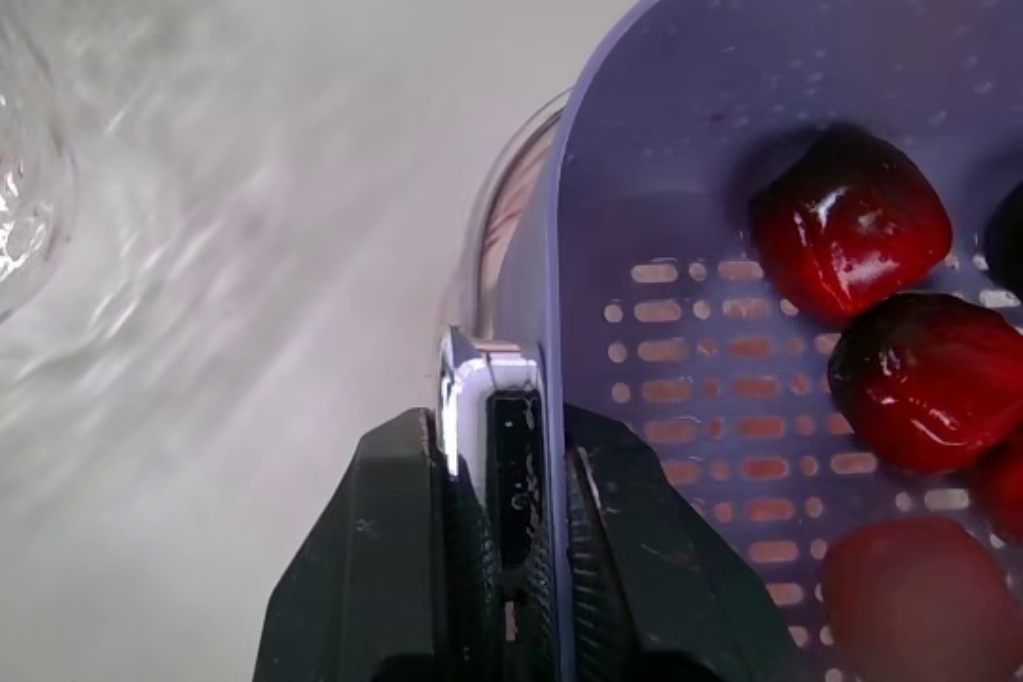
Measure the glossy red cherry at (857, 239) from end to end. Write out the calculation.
True size ≈ 2.9 cm
Opposite edges: (792, 168), (902, 288)
Size in pixels = √((902 − 792)² + (288 − 168)²) = 163 px
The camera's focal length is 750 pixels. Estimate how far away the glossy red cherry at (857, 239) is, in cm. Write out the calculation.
Distance = focal length × true size / size in pixels = 750 × 2.9 / 163 = 13.3 cm
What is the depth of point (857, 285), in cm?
13.1
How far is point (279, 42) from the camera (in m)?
0.20
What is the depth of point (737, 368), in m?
0.14
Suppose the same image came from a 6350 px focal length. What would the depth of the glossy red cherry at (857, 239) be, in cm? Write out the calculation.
Distance = focal length × true size / size in pixels = 6350 × 2.9 / 163 = 113.0 cm
